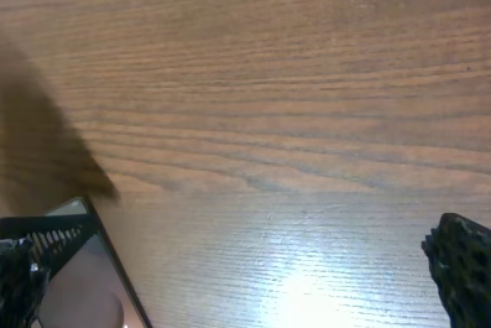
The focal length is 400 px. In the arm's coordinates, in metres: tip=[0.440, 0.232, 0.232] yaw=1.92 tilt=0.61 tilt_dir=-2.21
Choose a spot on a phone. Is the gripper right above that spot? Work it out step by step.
Phone: at (92, 298)
Where the gripper would land: (327, 181)
Gap right in the image ≈ -0.221 m
Gap up in the image ≈ -0.120 m
Image right, in the arm's axes = (cos(yaw), sin(yaw)) = (cos(1.92), sin(1.92)) = (-0.342, 0.940)
Image up, in the arm's axes = (-sin(yaw), cos(yaw)) = (-0.940, -0.342)
Move = gap right * image right + gap up * image up = -0.221 * (-0.342, 0.940) + (-0.120) * (-0.940, -0.342) = (0.188, -0.167) m
Goal = tip + move = (0.440, 0.232) + (0.188, -0.167) = (0.628, 0.065) m
Length of the move = sqrt(0.188^2 + (-0.167)^2) = 0.251 m
Lined up (within 0.02 m)? 0.251 >= 0.02, so no
